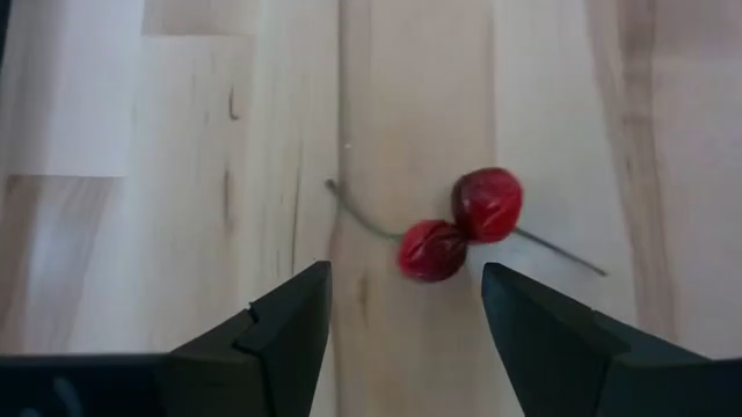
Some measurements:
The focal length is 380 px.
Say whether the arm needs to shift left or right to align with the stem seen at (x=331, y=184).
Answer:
Left
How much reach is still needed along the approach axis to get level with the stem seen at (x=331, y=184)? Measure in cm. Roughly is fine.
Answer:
Approx. 3 centimeters
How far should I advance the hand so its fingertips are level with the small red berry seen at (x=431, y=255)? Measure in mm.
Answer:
Approx. 5 millimeters
